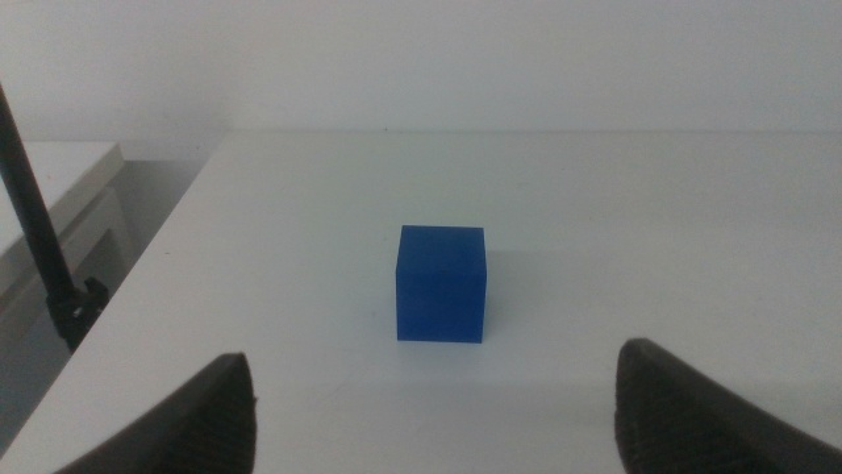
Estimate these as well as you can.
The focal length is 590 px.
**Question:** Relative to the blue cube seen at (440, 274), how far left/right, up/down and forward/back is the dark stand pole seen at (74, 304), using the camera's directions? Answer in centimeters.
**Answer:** left 28.5, down 3.2, forward 14.7

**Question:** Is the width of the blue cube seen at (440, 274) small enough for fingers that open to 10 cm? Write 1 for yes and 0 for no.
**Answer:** 1

